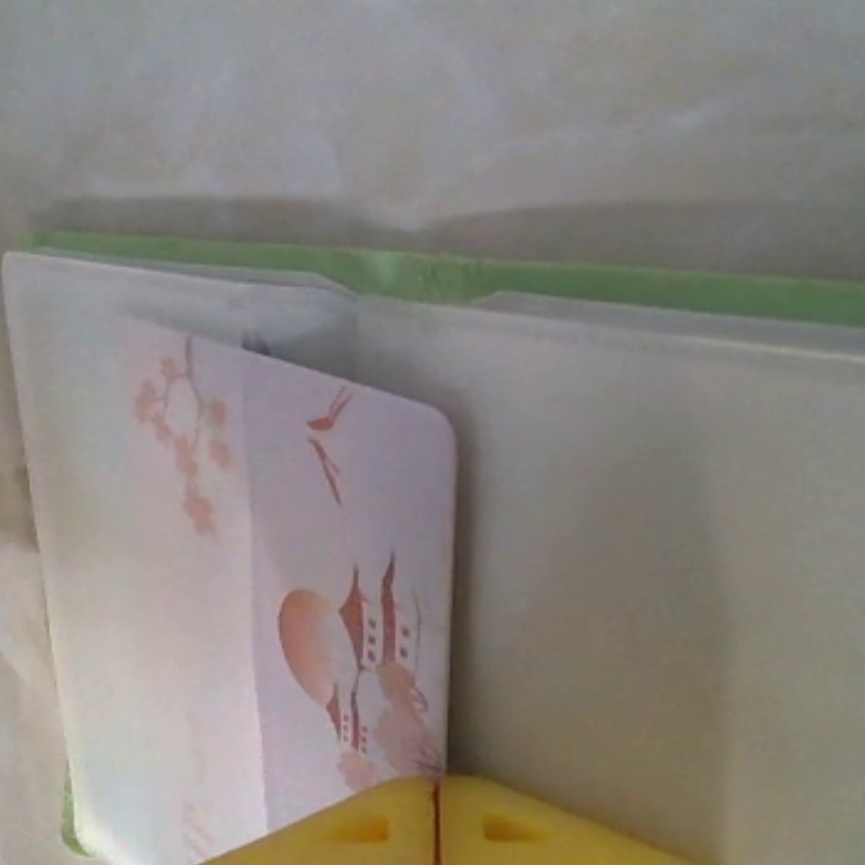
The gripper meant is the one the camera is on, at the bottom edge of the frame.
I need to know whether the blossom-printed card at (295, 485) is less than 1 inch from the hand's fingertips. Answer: no
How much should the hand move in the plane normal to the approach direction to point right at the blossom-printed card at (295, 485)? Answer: left: 0.013 m and up: 0.031 m
